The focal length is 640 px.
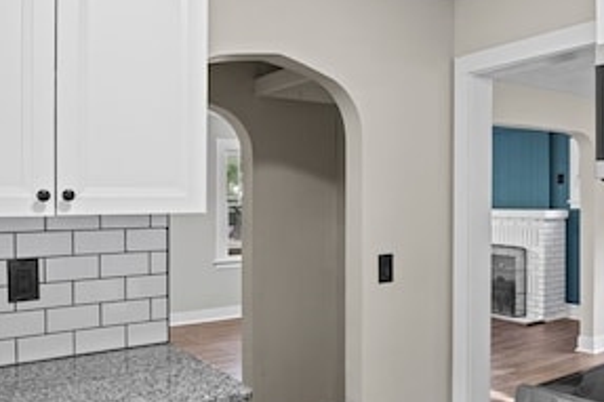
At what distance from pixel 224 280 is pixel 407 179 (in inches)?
197

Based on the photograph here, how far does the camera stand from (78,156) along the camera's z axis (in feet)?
5.84

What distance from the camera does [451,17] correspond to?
2.99 meters

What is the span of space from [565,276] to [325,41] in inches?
228

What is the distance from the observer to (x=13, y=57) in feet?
5.58

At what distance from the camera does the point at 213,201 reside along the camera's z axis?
7509 millimetres

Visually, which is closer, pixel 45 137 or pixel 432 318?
pixel 45 137

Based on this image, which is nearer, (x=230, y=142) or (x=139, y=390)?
(x=139, y=390)

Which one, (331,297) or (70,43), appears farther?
(331,297)

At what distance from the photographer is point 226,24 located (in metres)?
2.40

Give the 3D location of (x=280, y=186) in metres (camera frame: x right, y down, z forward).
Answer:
(-0.10, -0.09, 3.83)

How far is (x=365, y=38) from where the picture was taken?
273 cm

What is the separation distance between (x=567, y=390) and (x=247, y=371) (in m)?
2.28

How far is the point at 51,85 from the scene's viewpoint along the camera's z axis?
5.72 ft

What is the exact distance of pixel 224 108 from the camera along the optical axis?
12.2 feet

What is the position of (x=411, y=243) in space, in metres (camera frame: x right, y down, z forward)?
(0.50, 0.19, 2.87)

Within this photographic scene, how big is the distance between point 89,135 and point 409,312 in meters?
1.63

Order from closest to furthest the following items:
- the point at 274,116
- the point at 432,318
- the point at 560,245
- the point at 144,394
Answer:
the point at 144,394 < the point at 432,318 < the point at 274,116 < the point at 560,245

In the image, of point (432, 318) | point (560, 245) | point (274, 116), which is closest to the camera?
point (432, 318)

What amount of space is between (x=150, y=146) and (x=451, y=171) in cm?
157

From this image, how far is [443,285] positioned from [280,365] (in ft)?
4.19

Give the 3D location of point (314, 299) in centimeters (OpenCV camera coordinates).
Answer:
(9, 60, 394)

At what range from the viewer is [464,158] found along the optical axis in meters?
2.92
